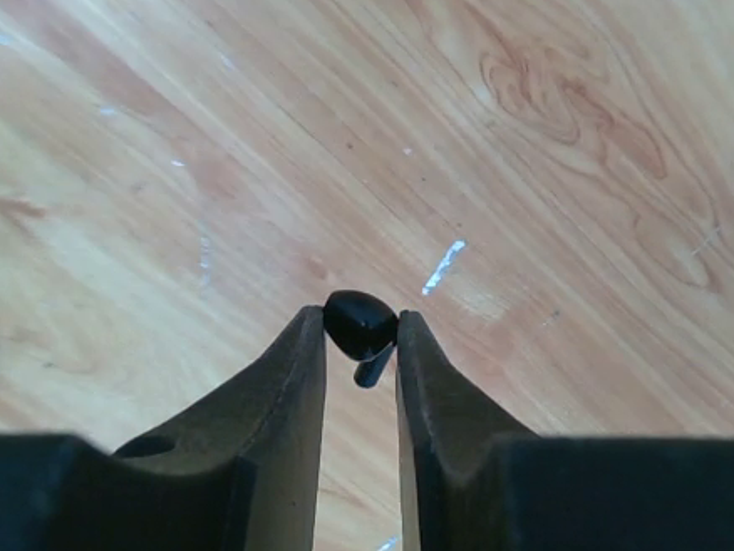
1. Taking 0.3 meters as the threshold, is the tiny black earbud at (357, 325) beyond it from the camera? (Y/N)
N
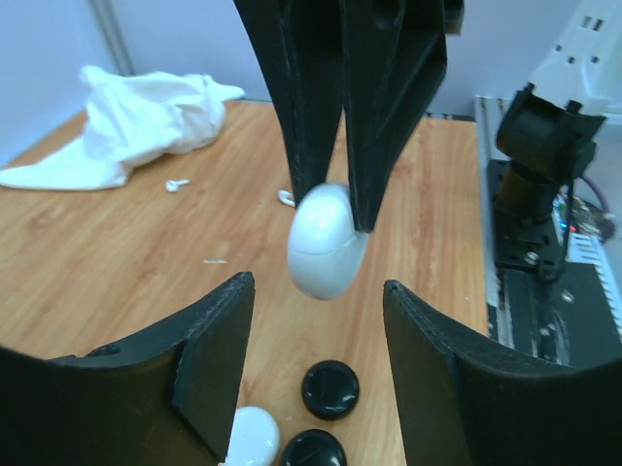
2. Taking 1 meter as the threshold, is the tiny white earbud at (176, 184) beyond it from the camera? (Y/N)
N
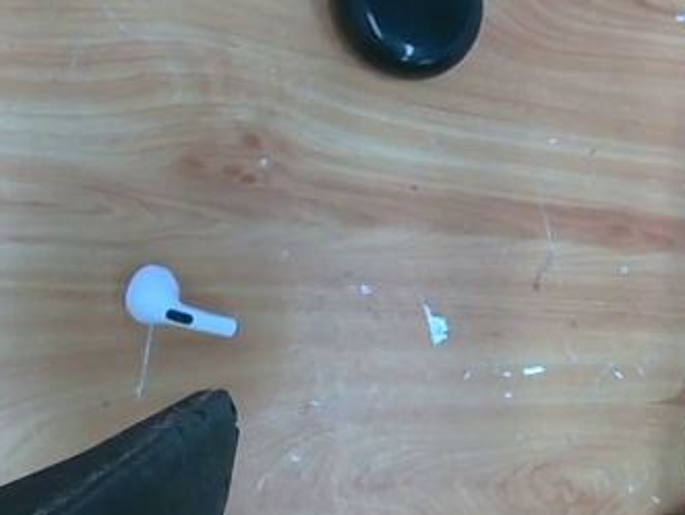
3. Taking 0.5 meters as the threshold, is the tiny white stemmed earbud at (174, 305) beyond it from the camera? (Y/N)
N
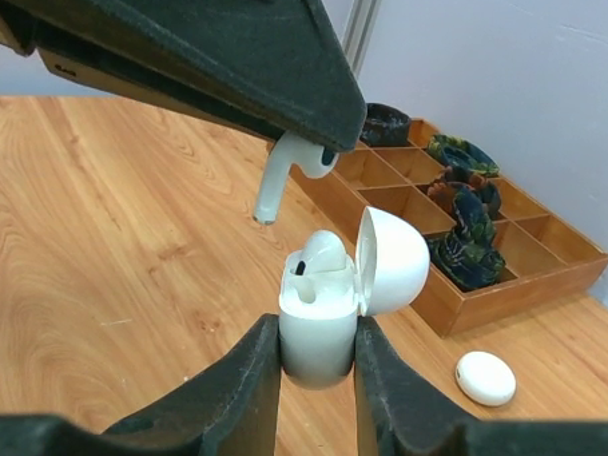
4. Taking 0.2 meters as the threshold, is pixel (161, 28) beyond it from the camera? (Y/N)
N
